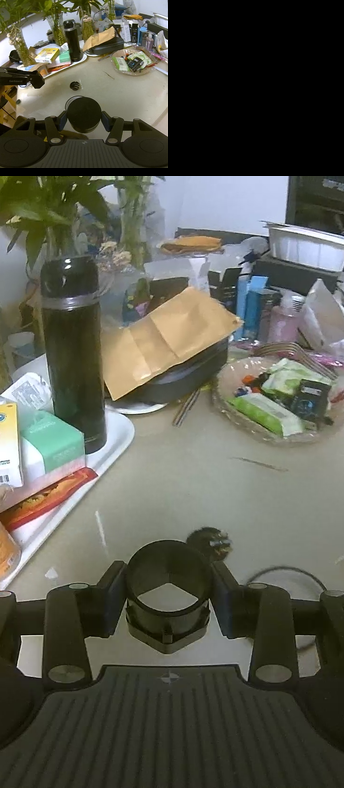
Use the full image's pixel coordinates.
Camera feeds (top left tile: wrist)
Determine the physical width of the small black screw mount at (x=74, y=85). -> 42 mm or so.
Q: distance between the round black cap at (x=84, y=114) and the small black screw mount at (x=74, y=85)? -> They're about 267 mm apart.
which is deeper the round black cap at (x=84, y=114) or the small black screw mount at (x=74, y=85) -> The small black screw mount is further away.
